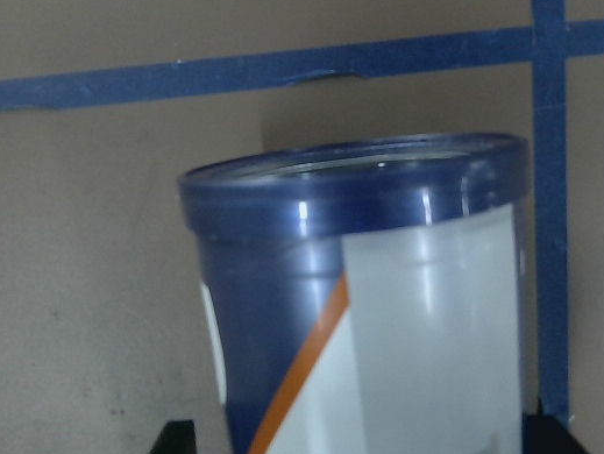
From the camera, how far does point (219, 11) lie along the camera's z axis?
15.4 centimetres

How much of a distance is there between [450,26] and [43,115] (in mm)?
121

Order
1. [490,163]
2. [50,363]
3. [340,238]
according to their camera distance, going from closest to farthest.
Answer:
1. [340,238]
2. [490,163]
3. [50,363]

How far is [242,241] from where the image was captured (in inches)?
3.97

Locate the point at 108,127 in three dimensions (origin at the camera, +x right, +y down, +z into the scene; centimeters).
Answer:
(-5.7, -2.9, 16.0)

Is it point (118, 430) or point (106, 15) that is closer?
point (106, 15)

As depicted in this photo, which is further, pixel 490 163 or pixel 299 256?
pixel 490 163

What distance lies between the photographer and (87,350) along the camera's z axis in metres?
0.174

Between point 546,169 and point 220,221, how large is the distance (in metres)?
0.110

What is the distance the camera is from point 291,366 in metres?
0.104

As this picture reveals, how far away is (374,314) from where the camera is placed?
0.327 ft

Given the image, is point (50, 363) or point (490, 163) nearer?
point (490, 163)

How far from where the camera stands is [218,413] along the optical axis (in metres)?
0.179

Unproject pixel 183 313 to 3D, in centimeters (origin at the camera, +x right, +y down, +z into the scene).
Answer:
(-3.8, 2.7, 17.2)

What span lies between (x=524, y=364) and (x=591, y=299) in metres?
0.030

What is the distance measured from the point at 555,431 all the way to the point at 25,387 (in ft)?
0.522

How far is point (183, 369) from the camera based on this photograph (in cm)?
17.6

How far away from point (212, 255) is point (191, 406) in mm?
90

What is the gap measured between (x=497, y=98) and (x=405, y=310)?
0.288 ft

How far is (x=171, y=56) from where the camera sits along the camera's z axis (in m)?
0.156

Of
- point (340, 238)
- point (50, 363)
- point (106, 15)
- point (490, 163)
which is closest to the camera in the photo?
point (340, 238)

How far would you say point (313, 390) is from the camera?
0.104 meters

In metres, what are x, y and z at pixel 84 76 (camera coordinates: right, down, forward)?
(-0.062, -0.043, 0.157)
